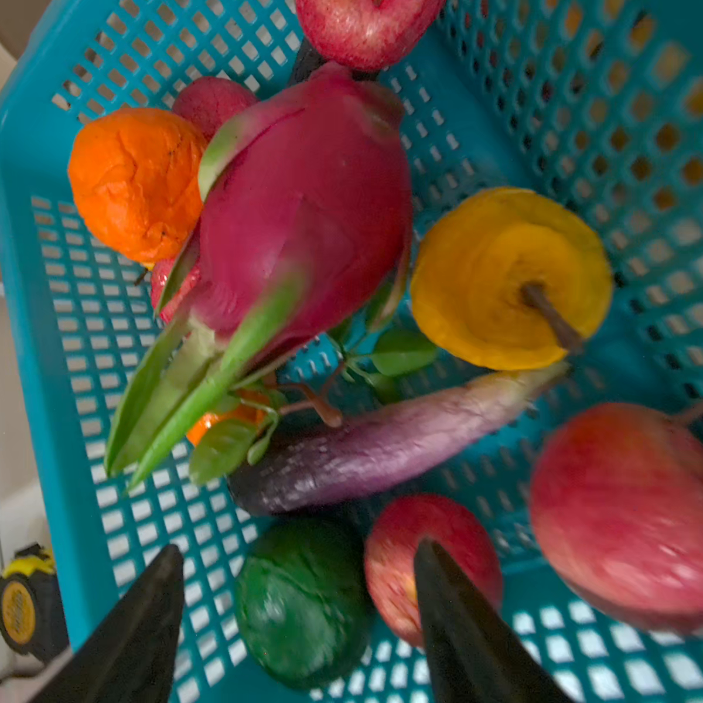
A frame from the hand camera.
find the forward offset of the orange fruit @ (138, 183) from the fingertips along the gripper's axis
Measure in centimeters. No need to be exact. 12
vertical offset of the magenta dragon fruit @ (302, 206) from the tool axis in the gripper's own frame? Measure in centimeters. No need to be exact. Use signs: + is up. 6
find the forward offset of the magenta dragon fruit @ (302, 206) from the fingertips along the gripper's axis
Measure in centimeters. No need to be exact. 8
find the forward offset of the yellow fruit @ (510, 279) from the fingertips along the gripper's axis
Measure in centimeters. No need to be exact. 5
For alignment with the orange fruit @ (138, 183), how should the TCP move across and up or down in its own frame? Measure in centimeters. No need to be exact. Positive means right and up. -7, 7
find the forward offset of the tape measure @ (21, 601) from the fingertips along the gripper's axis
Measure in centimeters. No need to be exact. 13
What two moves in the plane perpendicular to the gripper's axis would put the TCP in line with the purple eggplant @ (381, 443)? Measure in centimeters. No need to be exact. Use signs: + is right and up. 4, -3
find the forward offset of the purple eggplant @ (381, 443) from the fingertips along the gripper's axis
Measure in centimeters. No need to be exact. 7
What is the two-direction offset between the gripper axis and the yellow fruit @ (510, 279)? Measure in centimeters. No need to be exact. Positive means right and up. 6, 5
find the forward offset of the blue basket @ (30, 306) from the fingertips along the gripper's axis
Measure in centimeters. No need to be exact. 13
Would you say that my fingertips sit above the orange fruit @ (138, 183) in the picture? no
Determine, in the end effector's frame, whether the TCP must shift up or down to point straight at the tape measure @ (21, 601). down
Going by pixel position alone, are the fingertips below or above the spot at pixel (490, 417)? below
